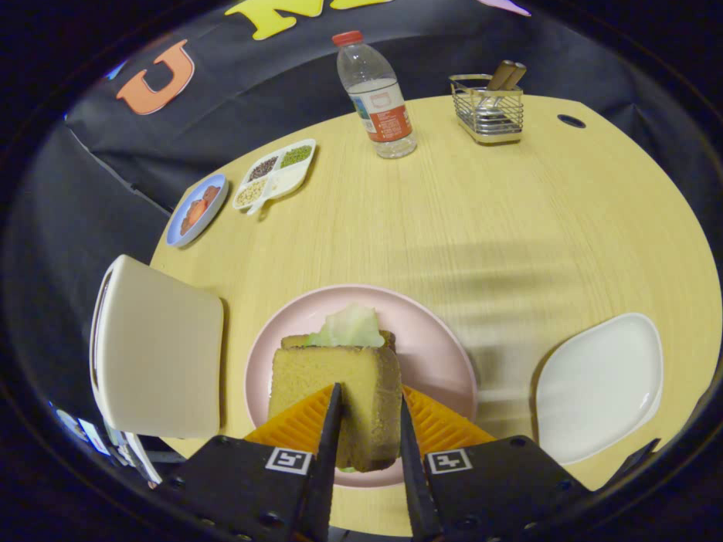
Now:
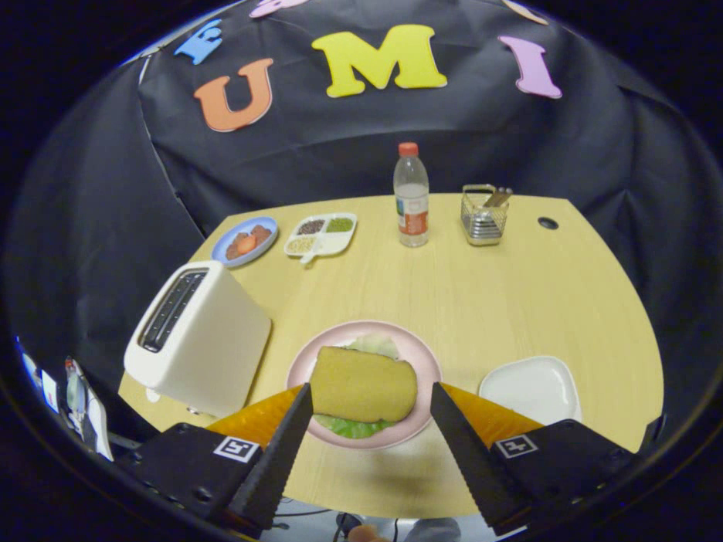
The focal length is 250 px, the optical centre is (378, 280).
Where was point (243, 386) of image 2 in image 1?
[210, 395]
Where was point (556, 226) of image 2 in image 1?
[582, 125]
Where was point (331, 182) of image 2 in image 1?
[286, 116]
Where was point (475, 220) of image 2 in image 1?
[478, 115]
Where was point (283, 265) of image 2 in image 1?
[235, 224]
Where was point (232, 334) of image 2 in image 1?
[167, 340]
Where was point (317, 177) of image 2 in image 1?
[268, 117]
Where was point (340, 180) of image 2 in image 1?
[295, 111]
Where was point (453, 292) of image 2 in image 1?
[470, 212]
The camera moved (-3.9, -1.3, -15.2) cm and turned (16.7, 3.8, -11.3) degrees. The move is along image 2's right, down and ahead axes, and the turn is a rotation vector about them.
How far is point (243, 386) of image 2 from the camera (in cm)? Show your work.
Same point in image 1: (210, 395)
Lens distortion: too large to triangulate
Estimated depth: about 28.8 cm
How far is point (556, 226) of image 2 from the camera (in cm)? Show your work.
Same point in image 1: (582, 125)
Lens distortion: too large to triangulate
Estimated depth: about 49.4 cm
